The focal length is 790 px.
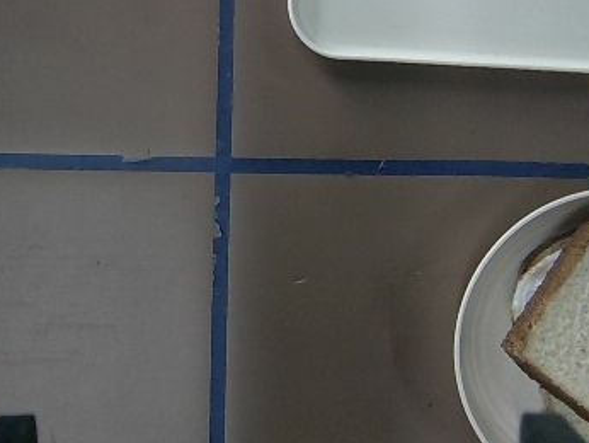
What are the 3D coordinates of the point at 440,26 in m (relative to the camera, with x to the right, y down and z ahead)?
(0.092, -0.124, 0.503)

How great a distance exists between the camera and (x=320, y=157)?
50.8cm

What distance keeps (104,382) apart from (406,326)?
0.197 m

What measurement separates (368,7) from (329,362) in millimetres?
228

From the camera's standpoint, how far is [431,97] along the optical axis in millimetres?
510

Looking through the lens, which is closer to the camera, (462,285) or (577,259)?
(577,259)

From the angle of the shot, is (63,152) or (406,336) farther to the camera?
(406,336)

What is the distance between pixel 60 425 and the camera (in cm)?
51.1

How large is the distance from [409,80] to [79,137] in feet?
0.702

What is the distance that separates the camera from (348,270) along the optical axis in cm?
51.8

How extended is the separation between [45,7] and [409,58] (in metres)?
0.232

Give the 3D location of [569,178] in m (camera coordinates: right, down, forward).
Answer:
(0.175, -0.029, 0.527)

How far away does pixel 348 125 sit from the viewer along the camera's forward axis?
1.663 ft

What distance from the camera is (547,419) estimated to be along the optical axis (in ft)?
0.487

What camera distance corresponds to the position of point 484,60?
1.655 feet

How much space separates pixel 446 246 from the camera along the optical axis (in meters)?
0.523

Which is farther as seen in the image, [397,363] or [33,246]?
[397,363]

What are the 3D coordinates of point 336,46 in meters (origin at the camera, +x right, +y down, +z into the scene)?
(0.027, -0.111, 0.498)

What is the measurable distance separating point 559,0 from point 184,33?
0.238 meters

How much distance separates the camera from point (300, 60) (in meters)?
0.499

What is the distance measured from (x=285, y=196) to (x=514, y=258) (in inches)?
5.86
